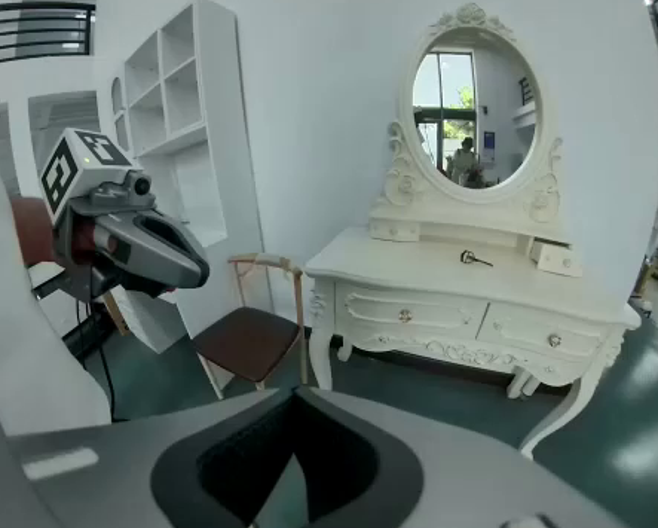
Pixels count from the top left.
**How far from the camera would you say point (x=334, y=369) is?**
47.2 in

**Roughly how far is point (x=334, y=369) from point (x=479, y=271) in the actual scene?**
36.7 in

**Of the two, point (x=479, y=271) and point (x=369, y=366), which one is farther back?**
point (x=369, y=366)

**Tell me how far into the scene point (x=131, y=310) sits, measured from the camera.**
41.1 in

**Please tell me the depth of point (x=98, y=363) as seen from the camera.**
42.8 in

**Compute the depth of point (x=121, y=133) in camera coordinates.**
38.6 in

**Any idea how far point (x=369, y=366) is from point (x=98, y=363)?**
78.2 in

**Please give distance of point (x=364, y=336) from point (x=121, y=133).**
70.9 in

